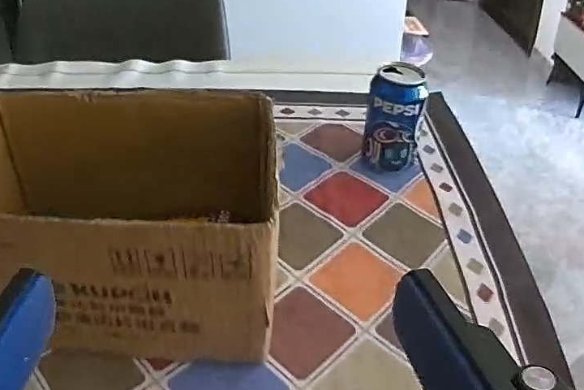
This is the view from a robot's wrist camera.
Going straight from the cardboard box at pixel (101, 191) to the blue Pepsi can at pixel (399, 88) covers 11.9 in.
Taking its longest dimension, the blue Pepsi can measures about 4.6 in.
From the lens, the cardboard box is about 17.2 in away.
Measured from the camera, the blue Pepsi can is 18.7 in away.
